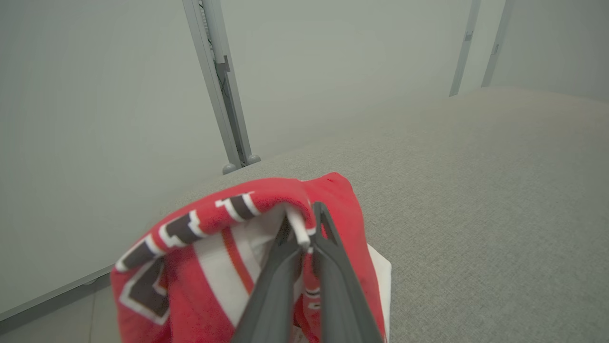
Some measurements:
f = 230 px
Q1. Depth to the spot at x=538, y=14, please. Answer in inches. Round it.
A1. 29 inches

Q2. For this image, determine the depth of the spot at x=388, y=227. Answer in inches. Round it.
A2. 8 inches

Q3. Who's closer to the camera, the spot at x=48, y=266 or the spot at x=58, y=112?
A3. The spot at x=58, y=112

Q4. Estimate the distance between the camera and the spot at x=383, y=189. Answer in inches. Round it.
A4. 9 inches

